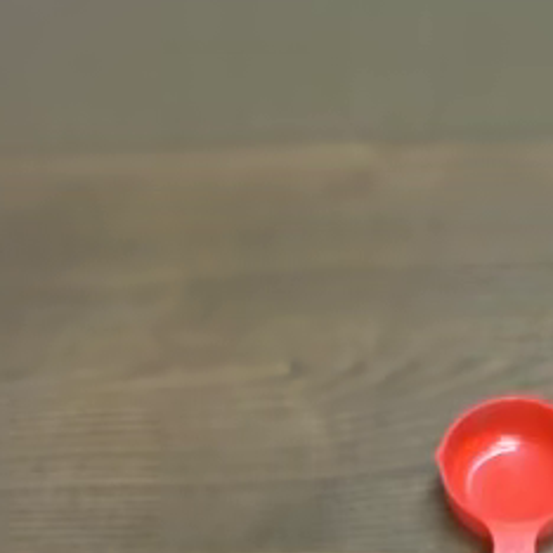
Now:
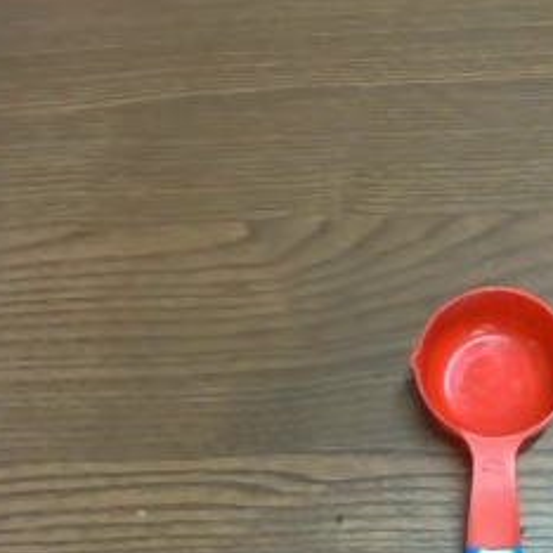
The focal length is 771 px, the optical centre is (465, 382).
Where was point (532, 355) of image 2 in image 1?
[549, 453]
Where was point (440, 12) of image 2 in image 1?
[467, 211]
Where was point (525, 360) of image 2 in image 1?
[542, 457]
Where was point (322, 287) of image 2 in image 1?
[356, 412]
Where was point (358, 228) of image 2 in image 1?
[390, 366]
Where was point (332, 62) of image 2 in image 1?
[373, 246]
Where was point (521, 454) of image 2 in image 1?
[542, 548]
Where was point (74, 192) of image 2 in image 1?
[142, 339]
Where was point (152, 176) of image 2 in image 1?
[211, 327]
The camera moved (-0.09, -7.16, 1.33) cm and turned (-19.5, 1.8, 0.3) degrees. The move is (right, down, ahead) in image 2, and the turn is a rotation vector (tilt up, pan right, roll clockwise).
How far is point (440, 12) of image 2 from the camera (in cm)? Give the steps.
Match in image 1: (467, 211)
Lens distortion: small
With the camera's turn undone = (467, 211) rotated by (19.5, -1.8, -0.3) degrees = (439, -100)
Shift in y = -100 − 12 = -112 px
Pixels from centre = -100 − 382 = -482 px
Depth = (focal length × move down − pixels from centre × move ahead) / shift = (771 × (-7.16) − (-482) × 1.33) / (-112) = (-5520.36 − (-641.06)) / (-112) = -4879.3 / (-112) = 43.6 cm
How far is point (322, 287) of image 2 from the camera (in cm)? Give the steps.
Match in image 1: (356, 412)
Lens distortion: small
With the camera's turn undone = (356, 412) rotated by (19.5, -1.8, -0.3) degrees = (325, 142)
Shift in y = 142 − 287 = -145 px
Pixels from centre = 142 − 382 = -240 px
Depth = (focal length × move down − pixels from centre × move ahead) / shift = (771 × (-7.16) − (-240) × 1.33) / (-145) = (-5520.36 − (-319.2)) / (-145) = -5201.16 / (-145) = 35.9 cm
